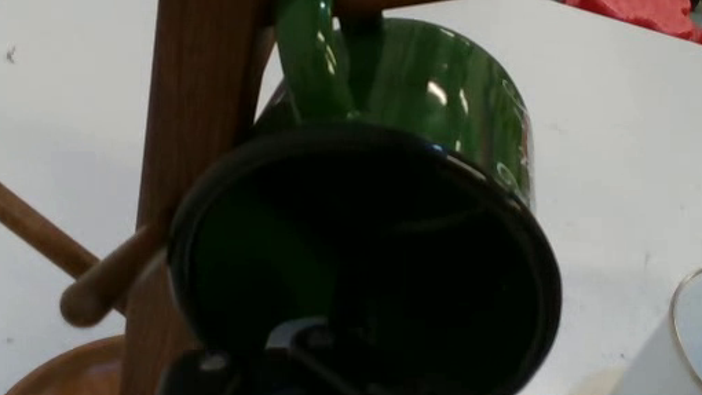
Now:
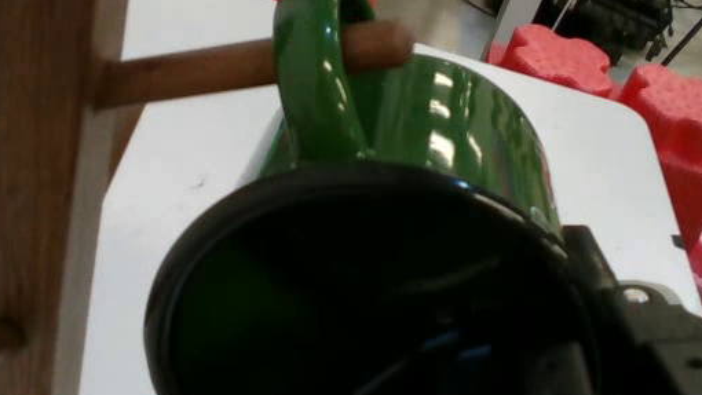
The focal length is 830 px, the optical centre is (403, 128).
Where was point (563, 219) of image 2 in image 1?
[643, 158]
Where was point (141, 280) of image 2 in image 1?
hidden
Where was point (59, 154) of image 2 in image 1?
[234, 66]
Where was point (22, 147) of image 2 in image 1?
[203, 59]
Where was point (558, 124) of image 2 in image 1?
[638, 65]
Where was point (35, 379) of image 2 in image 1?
hidden
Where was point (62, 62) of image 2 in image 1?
out of view
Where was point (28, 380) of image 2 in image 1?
hidden
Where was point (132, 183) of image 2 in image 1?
hidden
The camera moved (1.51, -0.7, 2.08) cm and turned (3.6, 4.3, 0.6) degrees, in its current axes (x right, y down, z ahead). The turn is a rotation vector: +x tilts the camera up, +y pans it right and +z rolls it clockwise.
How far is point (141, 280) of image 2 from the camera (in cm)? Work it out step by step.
In image 1: hidden, so can't triangulate
Estimated depth ≈ 47.5 cm
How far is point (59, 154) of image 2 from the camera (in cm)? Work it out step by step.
In image 1: (234, 66)
Lens distortion: small
Without the rotation = (234, 66) rotated by (-3.6, -4.3, -0.6) degrees = (168, 120)
Disparity in x = 168 - 59 = 109 px
Pixels from centre = 168 - 403 = -235 px
Depth = (focal length * move right - pixels from centre * move ahead) / disparity = (830 * 1.51 - (-235) * 2.08) / 109 = (1253.3 - (-488.8)) / 109 = 1742.1 / 109 = 16.0 cm
